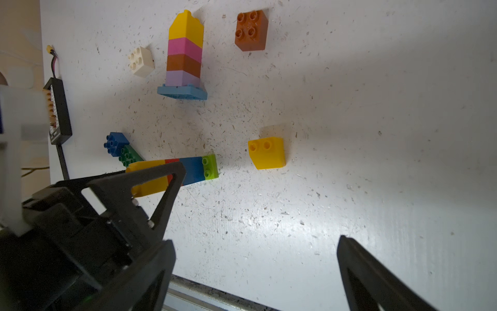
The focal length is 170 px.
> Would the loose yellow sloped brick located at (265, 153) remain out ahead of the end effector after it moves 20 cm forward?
No.
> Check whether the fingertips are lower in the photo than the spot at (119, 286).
No.
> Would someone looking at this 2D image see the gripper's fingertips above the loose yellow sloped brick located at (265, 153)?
No.
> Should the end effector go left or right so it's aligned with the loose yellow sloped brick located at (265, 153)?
right
